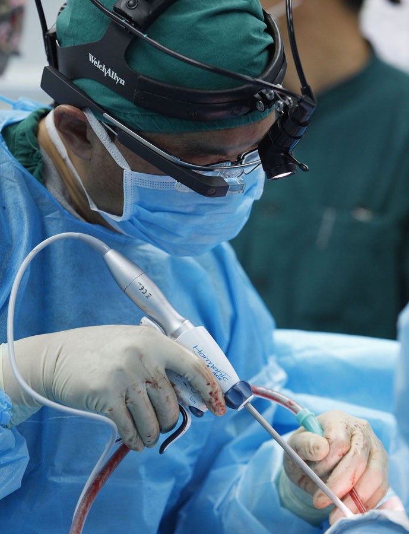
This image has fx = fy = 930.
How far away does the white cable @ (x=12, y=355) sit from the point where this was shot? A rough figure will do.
It's 26 inches away.
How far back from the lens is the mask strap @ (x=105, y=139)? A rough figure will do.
It's roughly 29 inches from the lens.
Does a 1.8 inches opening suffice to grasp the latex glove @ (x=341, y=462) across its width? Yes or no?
No
